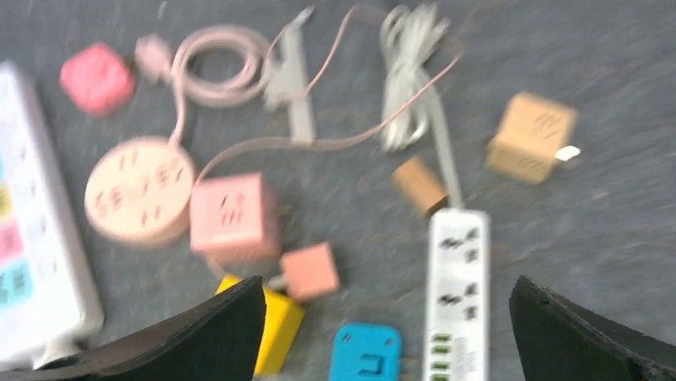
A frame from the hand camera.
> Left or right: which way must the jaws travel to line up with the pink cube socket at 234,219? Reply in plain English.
To grasp the pink cube socket at 234,219, the jaws have to slide left.
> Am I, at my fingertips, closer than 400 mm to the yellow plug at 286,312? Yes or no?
yes
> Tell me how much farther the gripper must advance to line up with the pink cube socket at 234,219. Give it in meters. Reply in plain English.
Along where the gripper points, the separation between its tips and the pink cube socket at 234,219 is 0.15 m.
